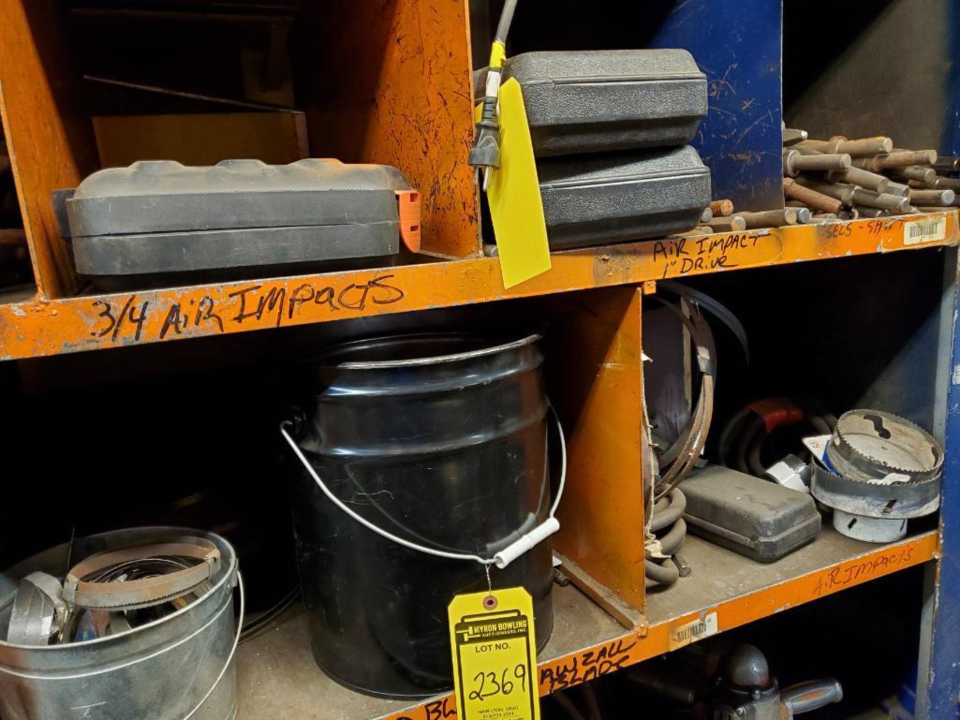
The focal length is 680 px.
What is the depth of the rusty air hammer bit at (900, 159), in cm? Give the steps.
Endpoints: (853, 165), (937, 155)
True span ≈ 12.5 cm
Span in the image = √((937 − 853)² + (165 − 155)²) = 85 px
Distance from the camera = focal length × true span ÷ span in the image = 680 × 12.5 ÷ 85 = 100.0 cm
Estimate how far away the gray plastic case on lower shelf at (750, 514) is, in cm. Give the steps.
Endpoints: (679, 484), (819, 532)
True span ≈ 22.8 cm
Span in the image = √((819 − 679)² + (532 − 484)²) = 148 px
Distance from the camera = focal length × true span ÷ span in the image = 680 × 22.8 ÷ 148 = 104.8 cm
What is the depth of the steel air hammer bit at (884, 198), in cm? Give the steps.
Endpoints: (851, 195), (910, 208)
True span ≈ 8.4 cm
Span in the image = √((910 − 851)² + (208 − 195)²) = 60 px
Distance from the camera = focal length × true span ÷ span in the image = 680 × 8.4 ÷ 60 = 95.2 cm
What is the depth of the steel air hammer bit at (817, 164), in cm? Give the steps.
Endpoints: (783, 163), (851, 163)
True span ≈ 10.1 cm
Span in the image = 851 − 783 = 68 px
Distance from the camera = focal length × true span ÷ span in the image = 680 × 10.1 ÷ 68 = 101.0 cm
